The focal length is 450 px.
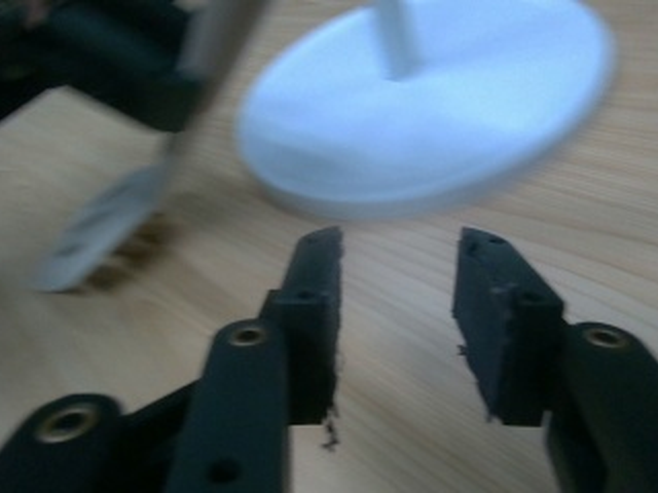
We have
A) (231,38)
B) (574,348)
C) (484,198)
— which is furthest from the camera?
(484,198)

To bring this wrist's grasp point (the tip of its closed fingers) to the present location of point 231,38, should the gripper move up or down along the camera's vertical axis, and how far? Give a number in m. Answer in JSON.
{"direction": "up", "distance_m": 0.064}

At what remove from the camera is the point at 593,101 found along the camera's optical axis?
0.658 ft

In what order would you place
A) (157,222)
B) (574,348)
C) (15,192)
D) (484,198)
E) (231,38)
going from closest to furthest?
(574,348) < (231,38) < (484,198) < (157,222) < (15,192)

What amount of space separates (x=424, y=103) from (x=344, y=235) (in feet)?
0.285

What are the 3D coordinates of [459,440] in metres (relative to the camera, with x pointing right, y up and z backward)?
(0.040, -0.060, -0.135)

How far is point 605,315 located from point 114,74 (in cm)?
16.5

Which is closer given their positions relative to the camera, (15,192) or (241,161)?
(241,161)

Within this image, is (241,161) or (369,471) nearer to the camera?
(369,471)

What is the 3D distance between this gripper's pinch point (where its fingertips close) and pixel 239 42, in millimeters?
76

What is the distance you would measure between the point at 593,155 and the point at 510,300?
149 mm

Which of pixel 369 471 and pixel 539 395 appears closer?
pixel 539 395

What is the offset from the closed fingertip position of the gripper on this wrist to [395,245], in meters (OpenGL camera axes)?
(0.014, 0.007, -0.080)

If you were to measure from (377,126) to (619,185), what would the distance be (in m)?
0.117

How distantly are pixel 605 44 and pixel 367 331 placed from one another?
0.189m

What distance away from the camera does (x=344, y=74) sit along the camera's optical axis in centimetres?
27.9

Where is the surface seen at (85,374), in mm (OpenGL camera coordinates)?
(-108, -57, -205)

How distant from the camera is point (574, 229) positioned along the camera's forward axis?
0.548 feet

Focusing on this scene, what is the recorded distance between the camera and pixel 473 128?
0.207m

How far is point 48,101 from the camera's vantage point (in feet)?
1.503

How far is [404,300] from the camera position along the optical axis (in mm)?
173

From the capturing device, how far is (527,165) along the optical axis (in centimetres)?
19.1

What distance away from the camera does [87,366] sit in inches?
8.21

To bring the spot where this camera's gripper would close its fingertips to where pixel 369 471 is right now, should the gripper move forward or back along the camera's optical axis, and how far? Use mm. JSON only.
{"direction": "forward", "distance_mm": 27}

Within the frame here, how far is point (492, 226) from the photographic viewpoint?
0.595 feet

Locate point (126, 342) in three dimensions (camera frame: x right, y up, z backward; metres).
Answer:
(-0.092, -0.044, -0.210)
